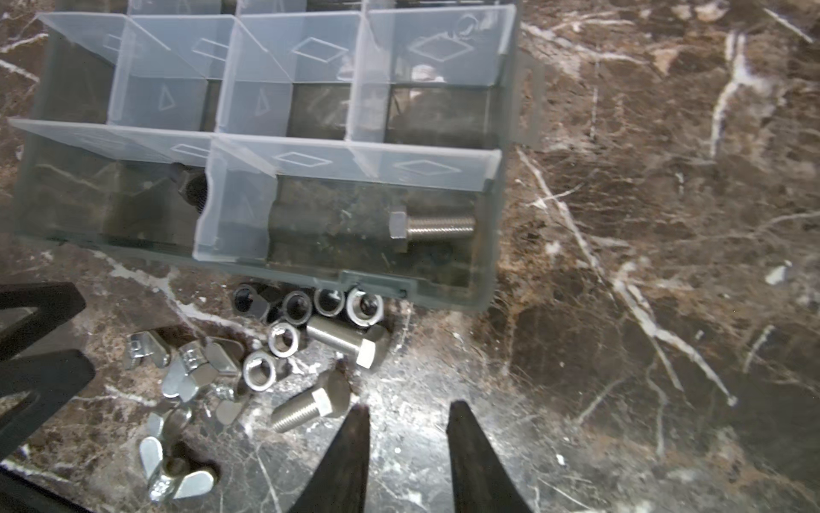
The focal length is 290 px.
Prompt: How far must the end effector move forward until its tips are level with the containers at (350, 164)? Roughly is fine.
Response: 11 cm

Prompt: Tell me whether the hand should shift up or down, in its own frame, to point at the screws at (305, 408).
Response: Down

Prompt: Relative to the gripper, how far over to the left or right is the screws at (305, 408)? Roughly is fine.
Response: Left 6 cm

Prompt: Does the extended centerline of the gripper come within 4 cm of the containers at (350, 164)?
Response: Nope

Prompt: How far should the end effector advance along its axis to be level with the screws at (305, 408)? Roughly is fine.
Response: 6 cm

